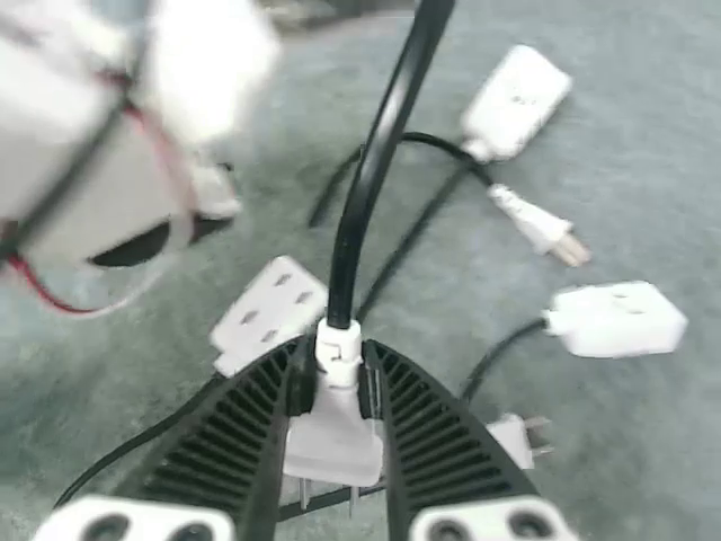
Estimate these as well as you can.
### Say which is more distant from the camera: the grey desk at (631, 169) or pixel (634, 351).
The grey desk at (631, 169).

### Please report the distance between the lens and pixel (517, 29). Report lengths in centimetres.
Approximately 27.9 cm.

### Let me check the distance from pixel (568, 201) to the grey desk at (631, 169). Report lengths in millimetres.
Approximately 40 mm.

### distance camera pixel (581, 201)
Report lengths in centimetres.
Approximately 26.4 cm.

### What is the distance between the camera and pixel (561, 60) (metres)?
Approximately 0.278 m.

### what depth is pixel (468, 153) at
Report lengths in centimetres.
Approximately 25.6 cm.

